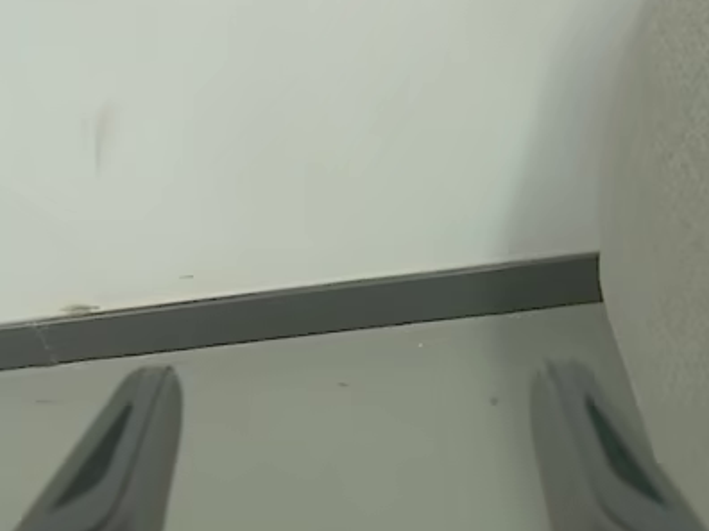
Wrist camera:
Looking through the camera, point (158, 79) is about 49.4 cm away.
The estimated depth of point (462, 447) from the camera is 55.3 cm.
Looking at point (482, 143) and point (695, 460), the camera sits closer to point (695, 460).
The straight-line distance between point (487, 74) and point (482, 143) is 4.5 cm.
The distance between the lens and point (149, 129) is 51.5 cm.
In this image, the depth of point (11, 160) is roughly 52.6 cm.
